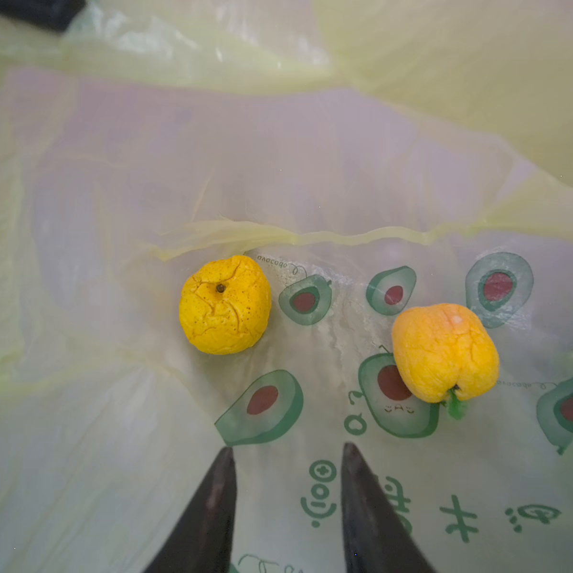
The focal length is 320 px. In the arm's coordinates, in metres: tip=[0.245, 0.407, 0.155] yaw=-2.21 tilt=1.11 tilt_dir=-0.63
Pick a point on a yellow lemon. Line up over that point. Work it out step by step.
Yellow lemon: pixel (224, 307)
Spot straight below the gripper: (288, 501)
Error right in the image ≈ -0.041 m
Error up in the image ≈ 0.098 m
Image right, in the arm's axes = (cos(yaw), sin(yaw)) = (cos(-2.21), sin(-2.21)) = (-0.597, -0.803)
Image up, in the arm's axes = (-sin(yaw), cos(yaw)) = (0.803, -0.597)
Move = error right × image right + error up × image up = -0.041 × (-0.597, -0.803) + 0.098 × (0.803, -0.597) = (0.103, -0.026) m
New position = tip + move = (0.245, 0.407) + (0.103, -0.026) = (0.348, 0.381) m
Length of the move = √(0.103² + (-0.026)²) = 0.106 m
Lined up to begin with (within 0.02 m)? 0.106 ≥ 0.02, so no
